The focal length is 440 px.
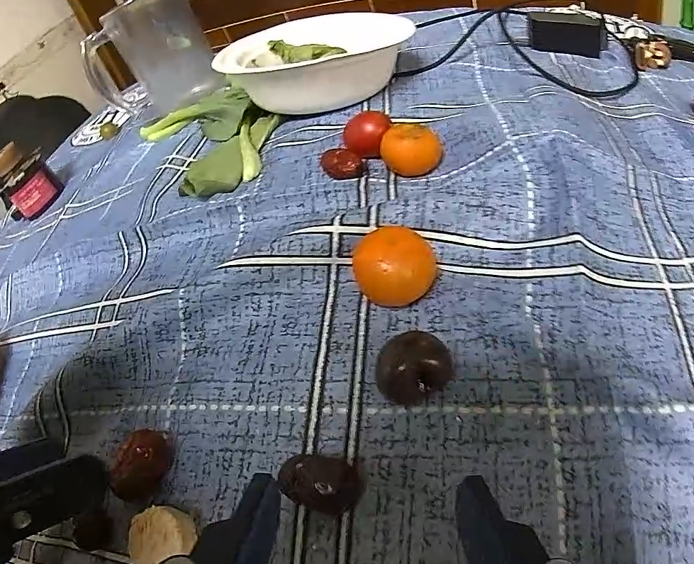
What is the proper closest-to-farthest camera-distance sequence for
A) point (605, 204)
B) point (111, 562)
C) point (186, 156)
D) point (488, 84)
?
point (111, 562) < point (605, 204) < point (488, 84) < point (186, 156)

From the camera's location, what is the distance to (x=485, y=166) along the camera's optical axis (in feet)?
0.703

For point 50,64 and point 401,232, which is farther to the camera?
point 50,64

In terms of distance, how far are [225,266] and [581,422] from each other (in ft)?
0.524

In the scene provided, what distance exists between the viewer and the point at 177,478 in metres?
0.154

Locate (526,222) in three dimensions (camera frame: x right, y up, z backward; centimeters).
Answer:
(8.1, 3.0, -18.7)

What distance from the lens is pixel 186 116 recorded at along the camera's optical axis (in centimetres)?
37.2

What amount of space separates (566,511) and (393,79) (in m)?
0.321

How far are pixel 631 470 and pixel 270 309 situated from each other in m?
0.162

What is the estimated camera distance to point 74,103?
44.26 inches

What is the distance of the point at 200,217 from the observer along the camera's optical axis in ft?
0.850

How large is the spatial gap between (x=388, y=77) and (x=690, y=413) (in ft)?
0.945

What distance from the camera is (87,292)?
0.828ft

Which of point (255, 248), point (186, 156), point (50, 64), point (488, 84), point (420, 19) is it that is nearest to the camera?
point (255, 248)

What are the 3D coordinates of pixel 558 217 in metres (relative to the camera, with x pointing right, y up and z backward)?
(0.093, 0.033, -0.178)

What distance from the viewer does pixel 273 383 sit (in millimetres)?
171

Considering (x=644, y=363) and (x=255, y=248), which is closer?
(x=644, y=363)

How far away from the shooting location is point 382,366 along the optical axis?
14.9cm

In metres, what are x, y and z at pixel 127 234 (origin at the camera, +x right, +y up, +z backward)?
(-0.151, 0.039, -0.277)

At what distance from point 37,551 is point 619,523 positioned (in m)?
0.249

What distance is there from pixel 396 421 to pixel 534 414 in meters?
0.049

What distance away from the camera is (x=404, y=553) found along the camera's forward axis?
11.6 centimetres

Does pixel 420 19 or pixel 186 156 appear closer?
pixel 186 156
